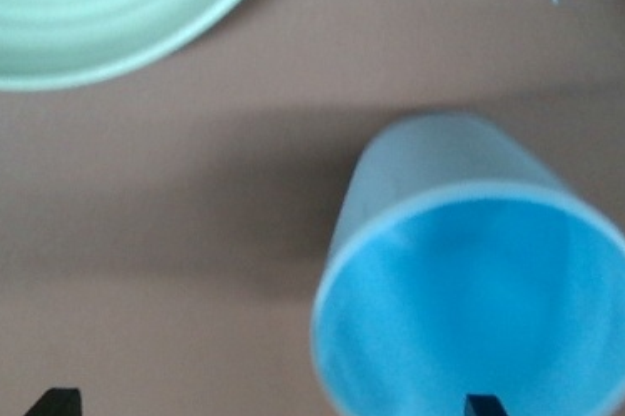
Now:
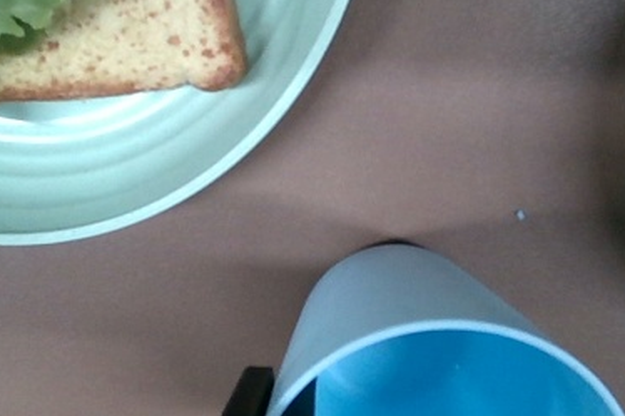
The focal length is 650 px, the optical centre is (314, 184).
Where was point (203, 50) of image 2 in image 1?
out of view
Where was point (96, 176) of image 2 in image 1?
[137, 14]
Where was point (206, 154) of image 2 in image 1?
out of view
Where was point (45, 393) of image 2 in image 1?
[124, 241]
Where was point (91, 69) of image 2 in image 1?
out of view
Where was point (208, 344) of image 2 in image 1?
[266, 173]
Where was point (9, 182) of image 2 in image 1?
[57, 34]
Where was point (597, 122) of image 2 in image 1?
out of view
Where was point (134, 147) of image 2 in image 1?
out of view
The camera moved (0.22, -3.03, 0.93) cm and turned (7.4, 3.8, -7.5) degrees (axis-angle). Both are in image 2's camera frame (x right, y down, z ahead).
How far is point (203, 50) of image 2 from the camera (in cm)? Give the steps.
Match in image 1: out of view, so can't triangulate
Depth by eye ≈ 15.9 cm
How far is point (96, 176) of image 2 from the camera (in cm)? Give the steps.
Match in image 1: (137, 14)
Lens distortion: small
With the camera's turn undone = (137, 14) rotated by (-7.4, -3.8, 7.5) degrees = (114, 75)
Parallax in y = 75 - 176 = -101 px
Pixels from centre = 75 - 184 = -109 px
Depth = (focal length × move down - pixels from centre × move ahead) / parallax = (650 × (-3.03) - (-109) × 0.93) / (-101) = (-1969.5 - (-101.37)) / (-101) = -1868.13 / (-101) = 18.5 cm
